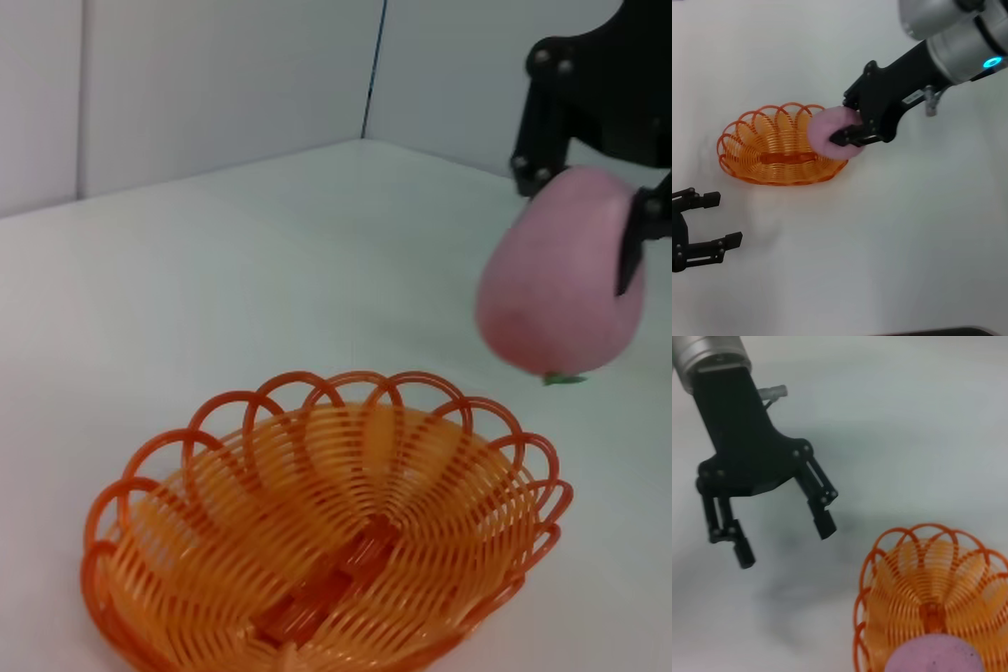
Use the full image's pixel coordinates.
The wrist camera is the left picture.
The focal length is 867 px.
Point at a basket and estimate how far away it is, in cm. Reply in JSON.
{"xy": [321, 548], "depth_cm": 29.3}
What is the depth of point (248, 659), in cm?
24.4
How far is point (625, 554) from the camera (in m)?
0.330
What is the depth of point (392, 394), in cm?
33.8
